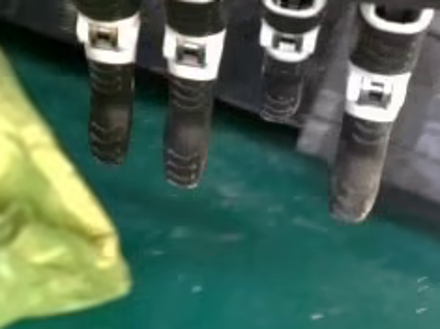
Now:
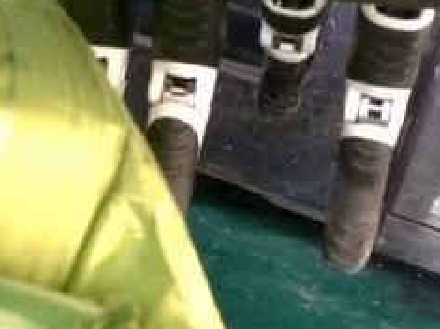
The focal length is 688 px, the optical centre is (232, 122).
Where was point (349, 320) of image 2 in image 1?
[263, 215]
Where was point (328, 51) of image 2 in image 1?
out of view
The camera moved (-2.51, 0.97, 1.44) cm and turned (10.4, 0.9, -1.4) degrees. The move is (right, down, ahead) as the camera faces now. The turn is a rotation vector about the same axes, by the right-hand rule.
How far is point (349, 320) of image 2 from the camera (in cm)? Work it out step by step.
In image 1: (263, 215)
Lens distortion: too large to triangulate
Estimated depth ≈ 17.0 cm
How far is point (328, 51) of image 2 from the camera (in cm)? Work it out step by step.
In image 1: out of view, so can't triangulate
Estimated depth ≈ 21.9 cm
